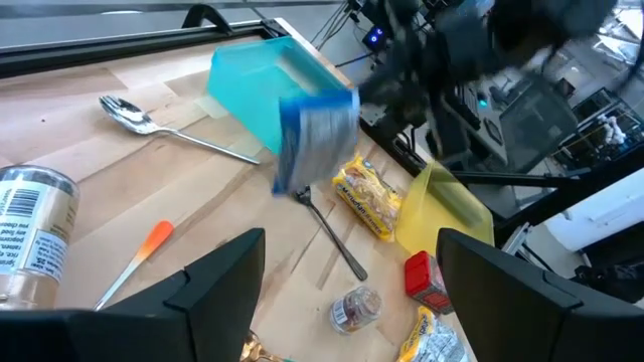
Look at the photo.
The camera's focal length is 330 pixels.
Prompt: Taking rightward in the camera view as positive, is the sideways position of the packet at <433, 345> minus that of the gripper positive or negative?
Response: positive

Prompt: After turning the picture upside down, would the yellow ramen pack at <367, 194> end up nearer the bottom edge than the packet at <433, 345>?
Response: yes

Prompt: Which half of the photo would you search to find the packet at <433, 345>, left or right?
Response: right

